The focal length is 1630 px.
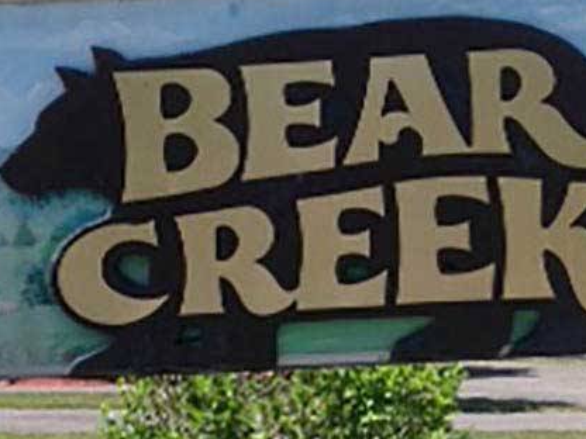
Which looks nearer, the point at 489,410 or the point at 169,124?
the point at 169,124

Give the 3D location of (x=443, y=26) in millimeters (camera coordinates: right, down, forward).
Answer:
(504, -649, 5484)

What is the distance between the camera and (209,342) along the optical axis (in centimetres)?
544

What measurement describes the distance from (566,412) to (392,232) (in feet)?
65.3

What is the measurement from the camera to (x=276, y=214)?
545 cm

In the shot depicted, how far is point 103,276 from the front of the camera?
18.0ft

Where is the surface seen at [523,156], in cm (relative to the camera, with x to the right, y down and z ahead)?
(77, -21, 546)

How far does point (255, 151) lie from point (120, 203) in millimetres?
485

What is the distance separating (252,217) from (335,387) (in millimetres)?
983

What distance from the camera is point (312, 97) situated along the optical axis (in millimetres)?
5491

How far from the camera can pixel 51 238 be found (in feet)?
18.1

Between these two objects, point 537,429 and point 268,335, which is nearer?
point 268,335

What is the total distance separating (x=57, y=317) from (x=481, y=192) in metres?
1.48

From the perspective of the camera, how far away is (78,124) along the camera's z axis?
218 inches

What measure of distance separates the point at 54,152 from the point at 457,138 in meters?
1.35

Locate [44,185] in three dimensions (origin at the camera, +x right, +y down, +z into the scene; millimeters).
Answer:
(-831, -114, 5524)

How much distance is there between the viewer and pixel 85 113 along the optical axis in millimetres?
5531

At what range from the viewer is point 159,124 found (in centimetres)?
551

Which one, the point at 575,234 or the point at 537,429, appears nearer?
the point at 575,234

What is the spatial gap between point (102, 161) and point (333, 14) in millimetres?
915

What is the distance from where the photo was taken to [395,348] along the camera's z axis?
17.8 ft
